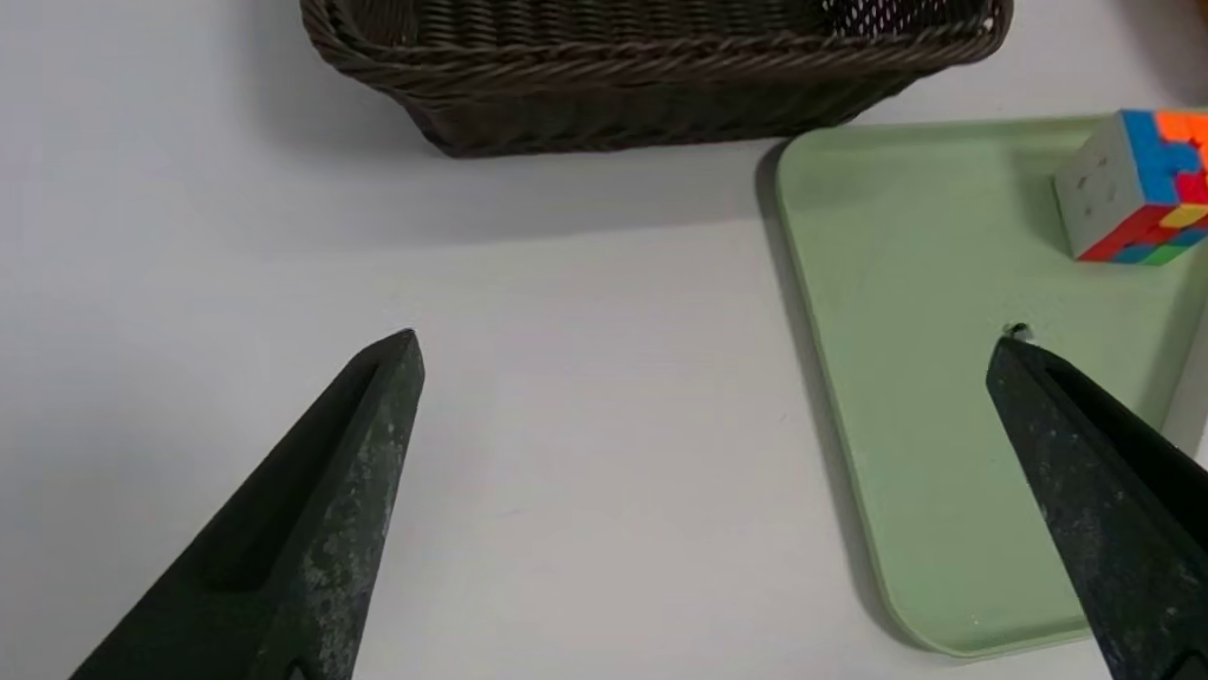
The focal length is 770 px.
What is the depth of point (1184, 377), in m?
0.38
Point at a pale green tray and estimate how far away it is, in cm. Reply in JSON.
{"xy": [917, 206], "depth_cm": 41.0}
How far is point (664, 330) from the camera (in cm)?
36.7
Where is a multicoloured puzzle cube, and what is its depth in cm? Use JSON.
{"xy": [1149, 182], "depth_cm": 36.0}
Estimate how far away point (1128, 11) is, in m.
0.49
